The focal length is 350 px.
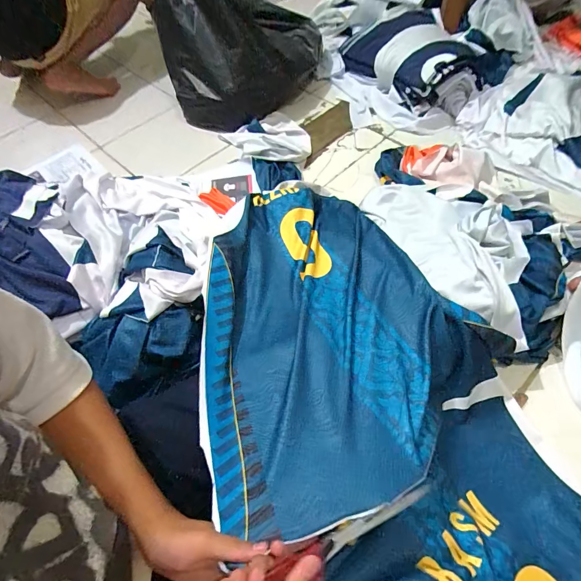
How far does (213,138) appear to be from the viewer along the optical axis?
1.06m

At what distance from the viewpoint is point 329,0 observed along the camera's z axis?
49.02 inches

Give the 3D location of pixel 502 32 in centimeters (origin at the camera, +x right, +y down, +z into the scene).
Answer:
(64.5, -78.6, 107.6)

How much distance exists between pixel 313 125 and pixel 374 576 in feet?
3.64

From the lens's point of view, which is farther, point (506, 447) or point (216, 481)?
point (506, 447)

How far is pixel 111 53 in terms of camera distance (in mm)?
1464

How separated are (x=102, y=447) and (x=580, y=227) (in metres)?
0.94

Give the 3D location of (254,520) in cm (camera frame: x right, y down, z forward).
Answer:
(-3.7, 23.7, 35.9)

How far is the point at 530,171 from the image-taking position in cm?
87.1

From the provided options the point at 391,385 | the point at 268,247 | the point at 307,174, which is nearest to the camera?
the point at 391,385

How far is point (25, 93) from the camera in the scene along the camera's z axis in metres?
1.23

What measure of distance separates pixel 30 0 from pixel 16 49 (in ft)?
0.58

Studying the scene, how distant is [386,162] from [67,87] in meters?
1.11

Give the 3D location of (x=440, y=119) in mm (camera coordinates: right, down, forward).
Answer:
(430, -491, 1012)

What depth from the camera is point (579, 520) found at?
0.49 metres

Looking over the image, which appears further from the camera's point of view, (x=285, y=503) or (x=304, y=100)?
(x=304, y=100)

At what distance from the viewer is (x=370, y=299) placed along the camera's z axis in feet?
2.05

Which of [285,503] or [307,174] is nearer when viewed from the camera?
[285,503]

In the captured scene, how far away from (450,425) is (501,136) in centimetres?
77.5

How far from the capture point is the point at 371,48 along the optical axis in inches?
42.22

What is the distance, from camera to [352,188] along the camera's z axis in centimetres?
89.3

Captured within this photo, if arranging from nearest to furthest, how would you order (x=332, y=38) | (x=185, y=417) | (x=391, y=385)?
(x=391, y=385) → (x=185, y=417) → (x=332, y=38)

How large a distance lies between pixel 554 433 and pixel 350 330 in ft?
1.17
